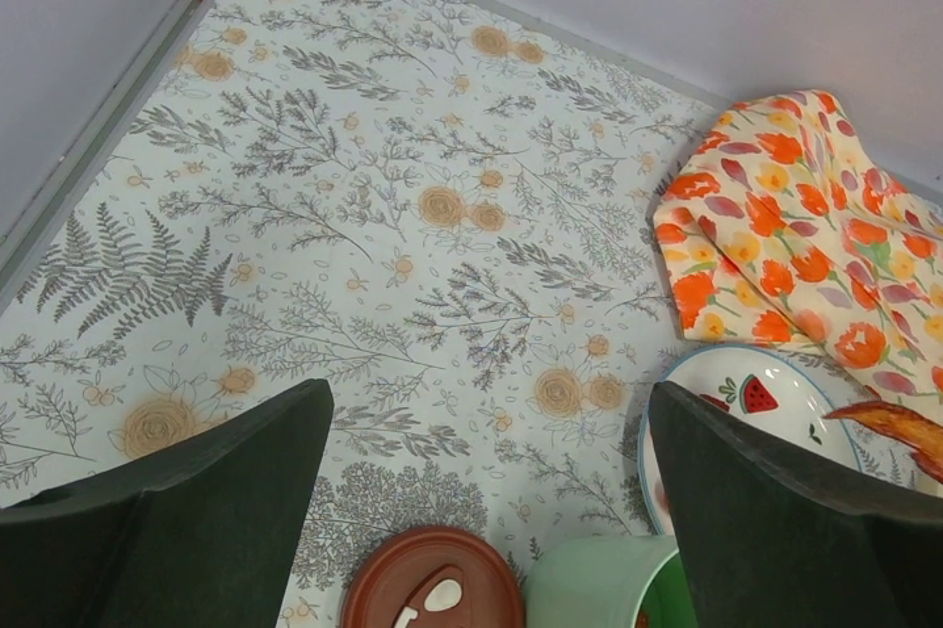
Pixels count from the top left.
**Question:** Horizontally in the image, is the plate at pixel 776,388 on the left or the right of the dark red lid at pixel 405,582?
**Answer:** right

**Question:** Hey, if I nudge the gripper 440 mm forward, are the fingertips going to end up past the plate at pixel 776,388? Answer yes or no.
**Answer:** Yes

